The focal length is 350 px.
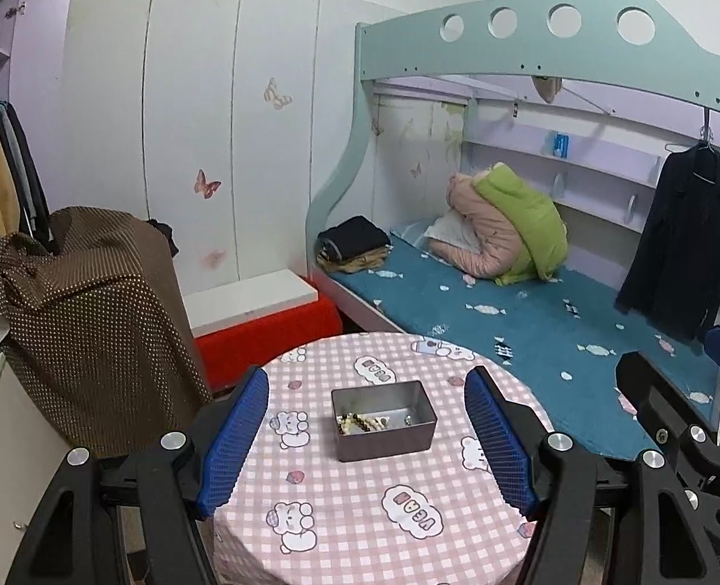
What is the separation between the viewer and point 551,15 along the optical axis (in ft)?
2.288

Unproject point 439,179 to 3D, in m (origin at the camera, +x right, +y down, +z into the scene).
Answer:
(0.519, -0.736, 2.169)

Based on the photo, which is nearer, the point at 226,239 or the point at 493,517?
the point at 493,517

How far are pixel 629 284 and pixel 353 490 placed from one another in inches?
61.75

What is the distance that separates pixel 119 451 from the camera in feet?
2.571

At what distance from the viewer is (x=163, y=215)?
1.318 metres

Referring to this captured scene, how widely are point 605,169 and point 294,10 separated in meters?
1.716

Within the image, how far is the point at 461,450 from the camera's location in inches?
19.41

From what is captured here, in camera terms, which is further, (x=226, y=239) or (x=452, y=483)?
(x=226, y=239)

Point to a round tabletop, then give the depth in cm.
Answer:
(366, 554), 34.5 cm

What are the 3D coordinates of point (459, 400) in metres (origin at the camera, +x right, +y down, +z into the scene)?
(0.176, 0.194, 0.590)

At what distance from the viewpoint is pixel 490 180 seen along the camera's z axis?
1.592 meters

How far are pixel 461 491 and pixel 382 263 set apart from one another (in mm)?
1408

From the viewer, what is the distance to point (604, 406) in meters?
0.866

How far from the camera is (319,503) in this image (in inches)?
16.21

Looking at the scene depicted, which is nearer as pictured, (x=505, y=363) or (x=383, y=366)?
(x=383, y=366)

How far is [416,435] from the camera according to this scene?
1.545 ft

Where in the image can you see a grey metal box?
(386,430)

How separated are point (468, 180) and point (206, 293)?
139.8 cm
